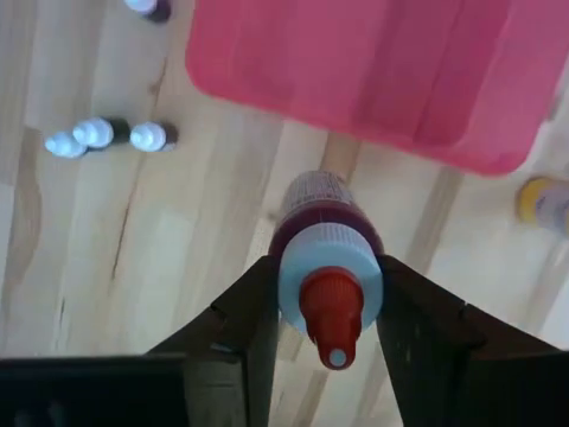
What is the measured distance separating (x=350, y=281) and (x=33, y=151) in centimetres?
27.9

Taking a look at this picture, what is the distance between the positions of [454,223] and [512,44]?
12.4cm

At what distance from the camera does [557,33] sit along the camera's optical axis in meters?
0.24

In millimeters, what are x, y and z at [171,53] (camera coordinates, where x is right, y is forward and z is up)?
(-75, 259, 106)

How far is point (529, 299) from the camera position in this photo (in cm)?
28.3

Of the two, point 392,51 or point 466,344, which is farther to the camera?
point 392,51

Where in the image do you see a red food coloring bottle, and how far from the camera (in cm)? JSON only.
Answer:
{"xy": [323, 256], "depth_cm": 9.1}

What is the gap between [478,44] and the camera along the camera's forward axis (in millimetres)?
246

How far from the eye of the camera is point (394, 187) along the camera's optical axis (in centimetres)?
27.0

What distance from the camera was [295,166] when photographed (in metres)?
0.27

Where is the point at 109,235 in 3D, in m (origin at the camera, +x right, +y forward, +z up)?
(-0.130, 0.291, -0.016)

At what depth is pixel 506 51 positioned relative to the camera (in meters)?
0.25

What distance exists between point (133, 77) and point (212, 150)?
0.234 feet

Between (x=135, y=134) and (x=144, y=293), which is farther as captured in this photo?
(x=144, y=293)

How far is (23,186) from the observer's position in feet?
0.94

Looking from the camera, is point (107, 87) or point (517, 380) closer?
point (517, 380)

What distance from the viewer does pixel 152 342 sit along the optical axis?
0.31 m

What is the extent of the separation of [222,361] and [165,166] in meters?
0.24
